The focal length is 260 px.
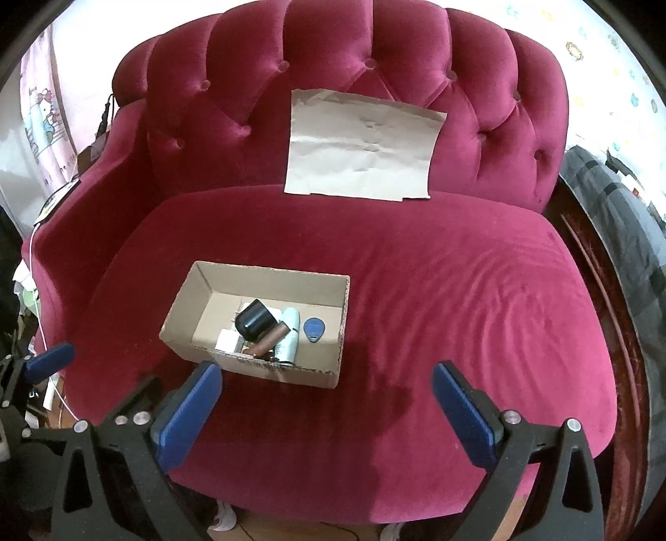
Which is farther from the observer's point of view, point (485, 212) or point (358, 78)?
point (485, 212)

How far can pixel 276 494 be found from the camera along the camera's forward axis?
0.213 metres

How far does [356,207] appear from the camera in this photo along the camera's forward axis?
485 millimetres

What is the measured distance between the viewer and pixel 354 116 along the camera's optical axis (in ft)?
1.404

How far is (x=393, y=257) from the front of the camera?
1.336 feet

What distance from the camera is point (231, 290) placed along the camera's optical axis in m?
0.359

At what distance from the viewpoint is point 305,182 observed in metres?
0.515

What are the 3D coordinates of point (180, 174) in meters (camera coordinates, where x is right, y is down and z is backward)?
(-0.396, -0.300, -0.550)

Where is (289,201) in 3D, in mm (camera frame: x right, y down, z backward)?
(-82, -179, -505)

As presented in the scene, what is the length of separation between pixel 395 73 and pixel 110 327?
743mm

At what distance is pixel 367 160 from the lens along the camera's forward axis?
0.500m

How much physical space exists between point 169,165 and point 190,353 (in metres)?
0.545

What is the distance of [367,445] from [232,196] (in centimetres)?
55.6

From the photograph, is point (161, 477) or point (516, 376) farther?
point (516, 376)

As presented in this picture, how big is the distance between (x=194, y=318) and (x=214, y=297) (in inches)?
2.01

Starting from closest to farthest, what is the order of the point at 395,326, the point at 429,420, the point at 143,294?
the point at 429,420 < the point at 395,326 < the point at 143,294

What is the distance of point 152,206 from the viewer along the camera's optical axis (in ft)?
1.813
